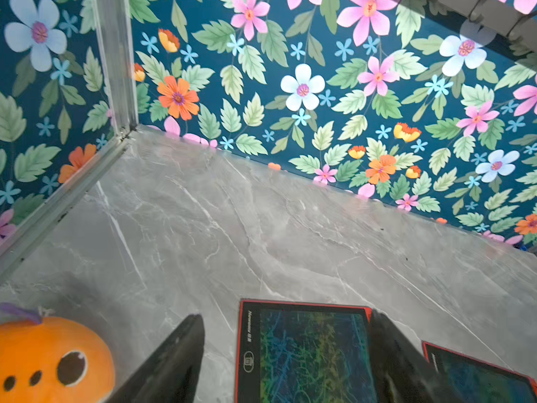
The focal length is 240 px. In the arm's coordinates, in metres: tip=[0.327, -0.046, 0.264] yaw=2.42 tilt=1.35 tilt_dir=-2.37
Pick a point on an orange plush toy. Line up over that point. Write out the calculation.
Orange plush toy: pixel (29, 356)
Going straight down, the gripper lands: below the image
Offset right in the image ≈ -0.150 m
Offset up in the image ≈ 0.020 m
Image right, in the arm's axes = (cos(yaw), sin(yaw)) = (cos(2.42), sin(2.42)) = (-0.751, 0.661)
Image up, in the arm's axes = (-sin(yaw), cos(yaw)) = (-0.661, -0.751)
Move = offset right × image right + offset up × image up = -0.150 × (-0.751, 0.661) + 0.020 × (-0.661, -0.751) = (0.099, -0.114) m
Target = tip + move = (0.327, -0.046) + (0.099, -0.114) = (0.426, -0.160) m
Length of the move = √(0.099² + (-0.114)²) = 0.151 m
Lined up to begin with (within 0.02 m)? 0.151 ≥ 0.02, so no
